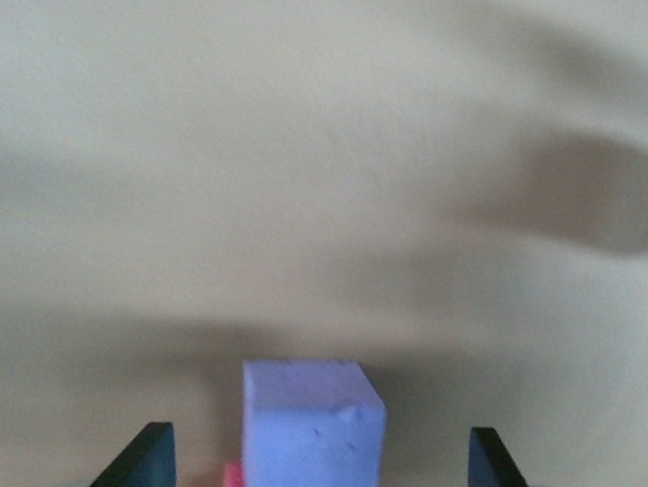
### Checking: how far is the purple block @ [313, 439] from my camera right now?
20.7 cm.

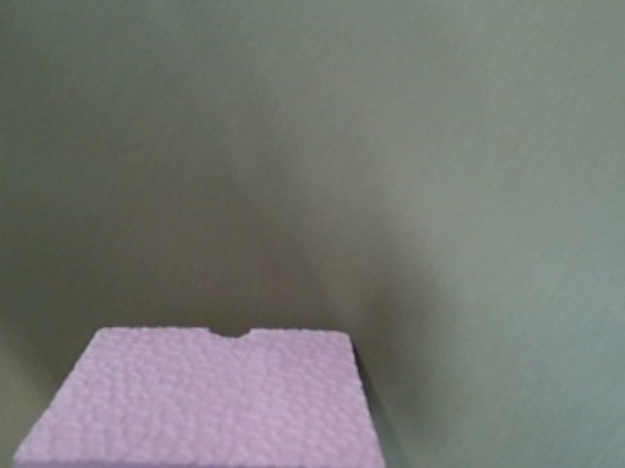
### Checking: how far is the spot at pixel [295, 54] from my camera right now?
15.7 cm.

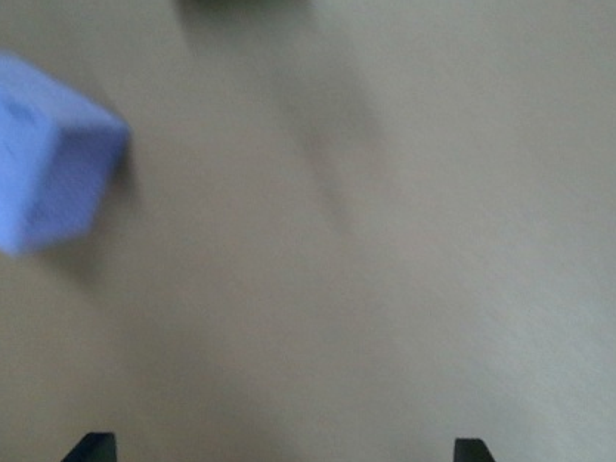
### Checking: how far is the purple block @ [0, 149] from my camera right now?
22.5 cm.

